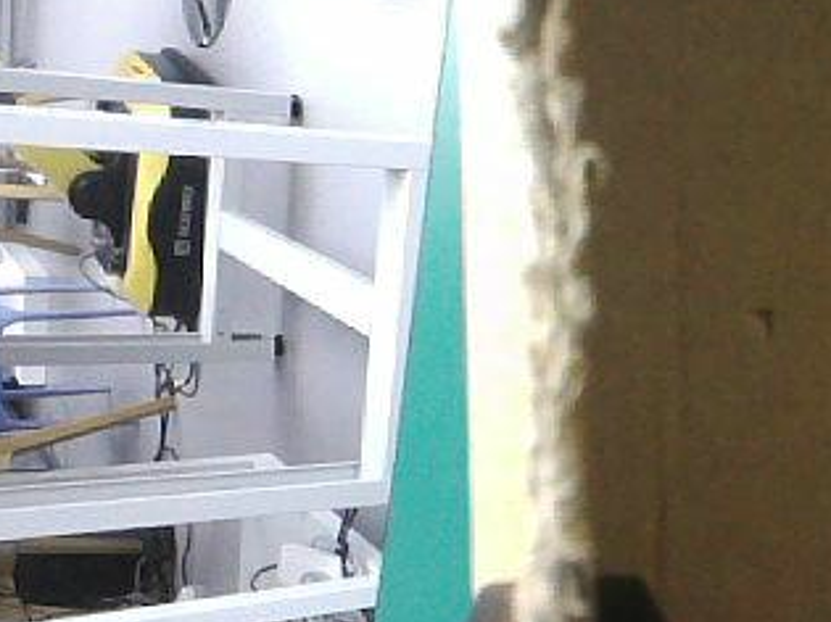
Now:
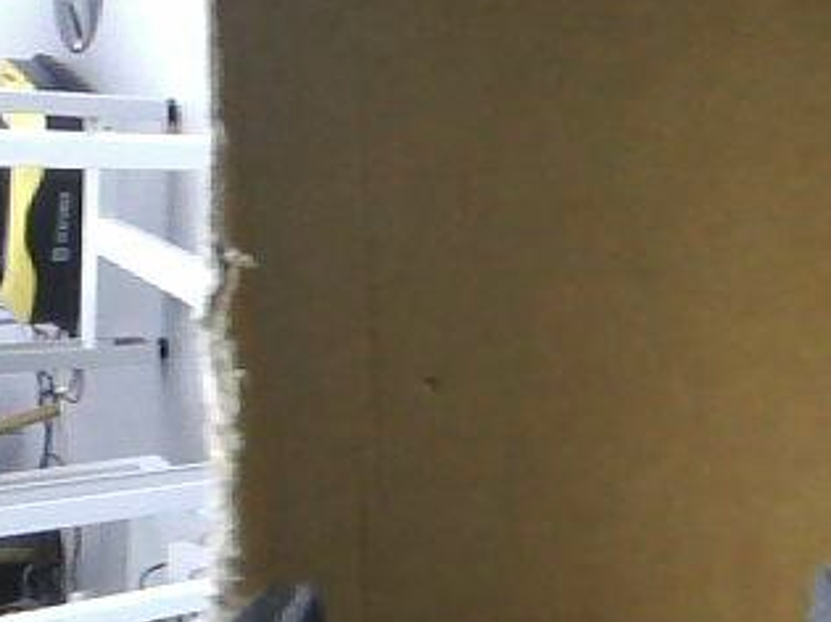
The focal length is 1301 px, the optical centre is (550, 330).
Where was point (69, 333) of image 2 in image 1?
[188, 326]
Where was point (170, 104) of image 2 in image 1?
[293, 99]
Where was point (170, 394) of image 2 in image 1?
[284, 392]
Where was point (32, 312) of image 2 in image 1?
[153, 304]
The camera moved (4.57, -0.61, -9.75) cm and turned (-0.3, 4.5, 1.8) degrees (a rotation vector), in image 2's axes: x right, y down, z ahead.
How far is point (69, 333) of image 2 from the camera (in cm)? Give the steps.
Same point in image 1: (188, 326)
Lens distortion: small
Corrected for the turn = (188, 326) rotated by (0.3, -4.5, -1.8) degrees = (75, 332)
Disparity in x = 75 − 69 = 6 px, too small to triangulate
Depth by eye ≈ 338.6 cm
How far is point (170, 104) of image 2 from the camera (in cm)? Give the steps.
Same point in image 1: (293, 99)
Lens distortion: small
Corrected for the turn = (293, 99) rotated by (0.3, -4.5, -1.8) degrees = (177, 97)
Disparity in x = 177 − 170 = 7 px, too small to triangulate
Depth by eye ≈ 304.7 cm
